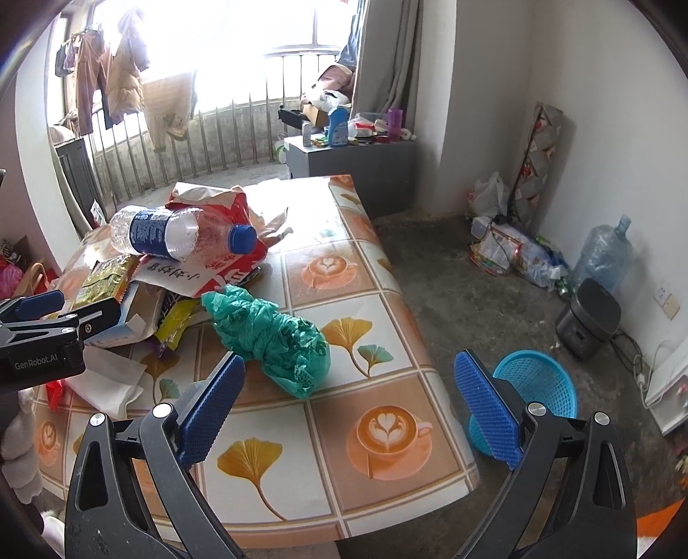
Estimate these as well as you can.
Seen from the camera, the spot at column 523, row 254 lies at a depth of 103 cm.
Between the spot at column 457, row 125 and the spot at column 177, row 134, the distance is 210 cm.
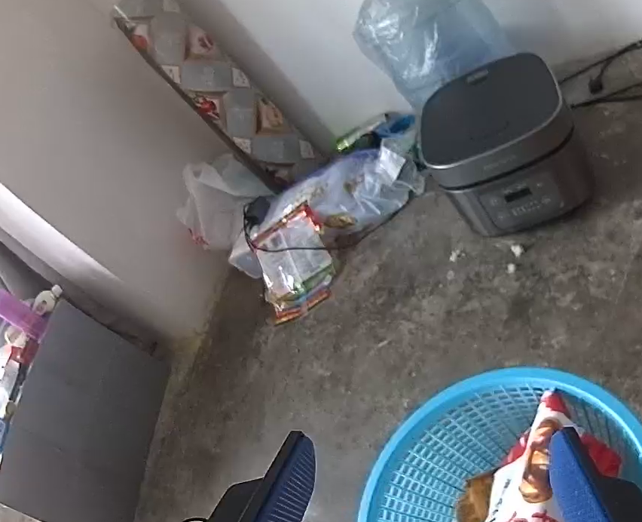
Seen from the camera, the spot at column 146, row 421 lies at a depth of 118 cm.
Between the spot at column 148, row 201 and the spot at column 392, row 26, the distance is 80 cm.
